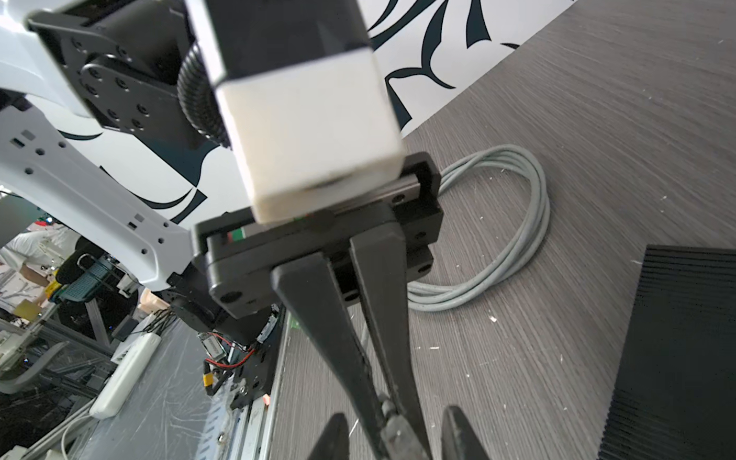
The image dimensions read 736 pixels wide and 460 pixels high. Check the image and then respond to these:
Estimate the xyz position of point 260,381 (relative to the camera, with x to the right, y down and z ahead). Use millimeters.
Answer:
(-124, 167, 435)

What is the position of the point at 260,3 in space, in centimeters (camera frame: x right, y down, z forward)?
(-1.9, -3.8, 6.3)

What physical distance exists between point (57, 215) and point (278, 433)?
0.29 m

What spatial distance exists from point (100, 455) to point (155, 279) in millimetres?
413

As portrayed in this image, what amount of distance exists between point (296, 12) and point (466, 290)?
28.6cm

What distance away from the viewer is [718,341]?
16.0 cm

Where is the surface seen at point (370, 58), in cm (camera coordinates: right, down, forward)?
(0.1, -3.0, 6.5)

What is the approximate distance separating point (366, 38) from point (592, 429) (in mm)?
234

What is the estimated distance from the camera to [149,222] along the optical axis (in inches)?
15.94

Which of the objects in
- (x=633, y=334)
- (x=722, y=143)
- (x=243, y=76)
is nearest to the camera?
(x=243, y=76)

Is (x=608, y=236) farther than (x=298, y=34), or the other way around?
(x=608, y=236)

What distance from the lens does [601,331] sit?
223 millimetres

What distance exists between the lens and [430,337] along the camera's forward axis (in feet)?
1.04

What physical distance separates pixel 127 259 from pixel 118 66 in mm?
261

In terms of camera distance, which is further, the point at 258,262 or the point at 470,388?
the point at 470,388

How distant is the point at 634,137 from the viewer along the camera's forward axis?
0.969 feet

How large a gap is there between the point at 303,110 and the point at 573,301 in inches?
10.04

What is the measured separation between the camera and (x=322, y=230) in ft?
0.45

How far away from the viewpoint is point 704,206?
22.4 cm

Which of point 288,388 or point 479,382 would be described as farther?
point 288,388

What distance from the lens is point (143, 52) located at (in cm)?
19.3

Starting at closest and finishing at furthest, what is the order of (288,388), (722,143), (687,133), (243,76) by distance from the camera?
(243,76) → (722,143) → (687,133) → (288,388)

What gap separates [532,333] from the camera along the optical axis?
10.06 inches
